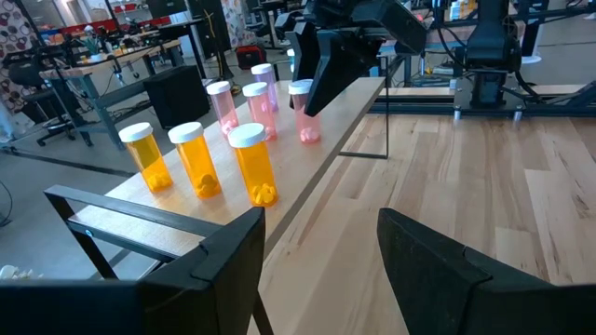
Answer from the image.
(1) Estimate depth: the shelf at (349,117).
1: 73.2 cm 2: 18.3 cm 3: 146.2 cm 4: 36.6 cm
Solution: 4: 36.6 cm
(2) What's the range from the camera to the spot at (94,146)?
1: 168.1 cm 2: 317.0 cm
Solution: 2: 317.0 cm
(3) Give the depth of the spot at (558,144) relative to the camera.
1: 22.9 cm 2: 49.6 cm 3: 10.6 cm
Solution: 2: 49.6 cm
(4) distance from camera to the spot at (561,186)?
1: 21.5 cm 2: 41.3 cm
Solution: 2: 41.3 cm
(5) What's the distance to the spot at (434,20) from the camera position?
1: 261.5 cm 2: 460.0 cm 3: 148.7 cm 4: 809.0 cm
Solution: 3: 148.7 cm
